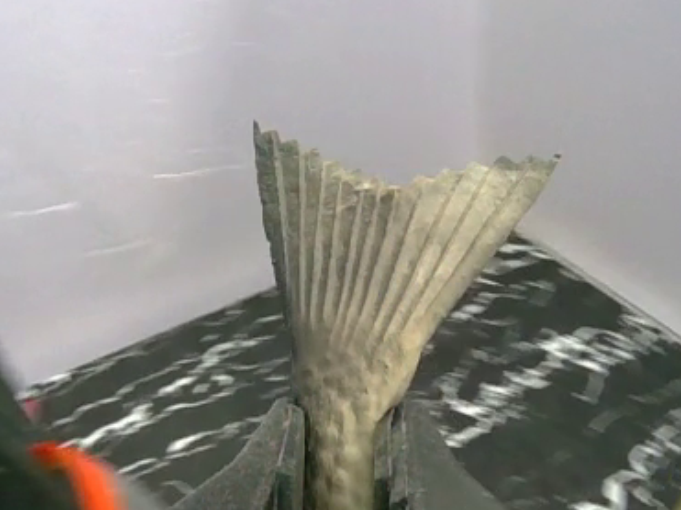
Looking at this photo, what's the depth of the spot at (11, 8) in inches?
24.5in
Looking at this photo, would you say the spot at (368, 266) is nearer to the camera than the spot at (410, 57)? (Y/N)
Y
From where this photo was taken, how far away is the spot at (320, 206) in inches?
5.5in
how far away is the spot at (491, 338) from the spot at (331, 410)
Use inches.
24.3in
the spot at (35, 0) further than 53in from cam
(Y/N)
N
